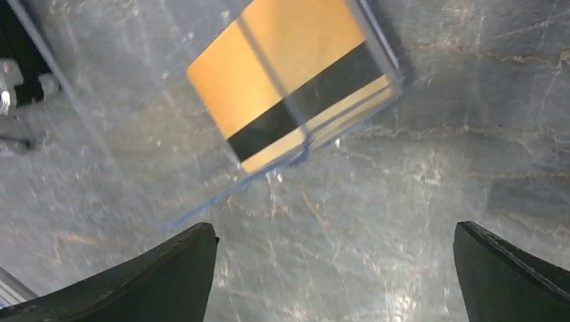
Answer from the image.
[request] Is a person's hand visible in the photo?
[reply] No, there is no hand in view.
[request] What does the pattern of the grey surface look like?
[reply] Mottled, like veined stone
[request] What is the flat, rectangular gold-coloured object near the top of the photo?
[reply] A card
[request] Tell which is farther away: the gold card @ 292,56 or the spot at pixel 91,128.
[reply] The spot at pixel 91,128.
